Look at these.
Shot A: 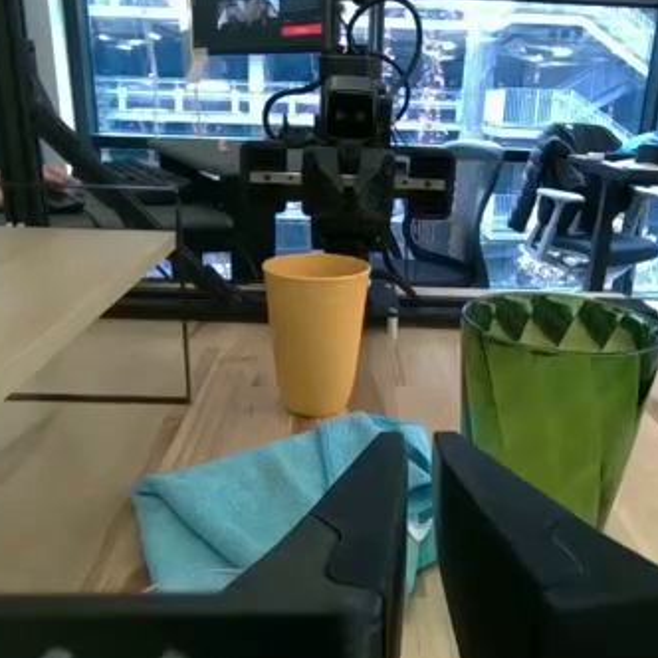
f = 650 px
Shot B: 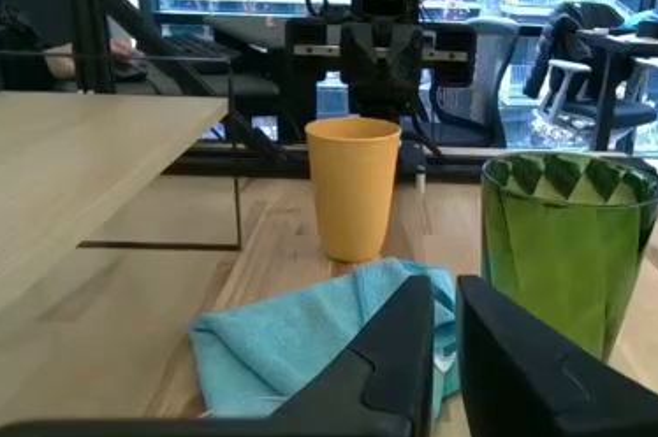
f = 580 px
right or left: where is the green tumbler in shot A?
right
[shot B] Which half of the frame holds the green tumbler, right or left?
right
